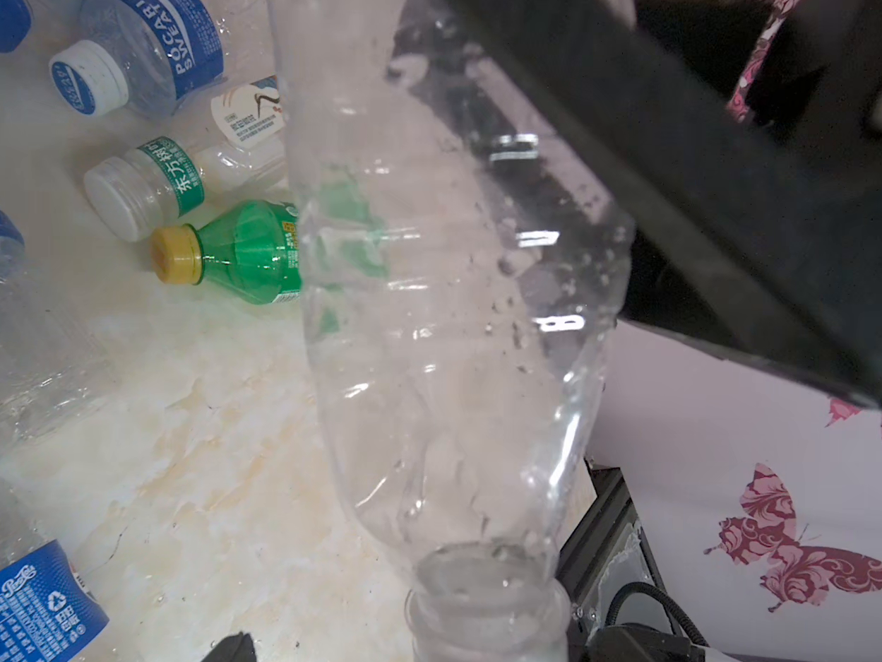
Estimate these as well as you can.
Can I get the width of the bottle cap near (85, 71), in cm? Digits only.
3.4

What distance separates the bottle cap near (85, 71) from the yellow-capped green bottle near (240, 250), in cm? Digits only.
10.9

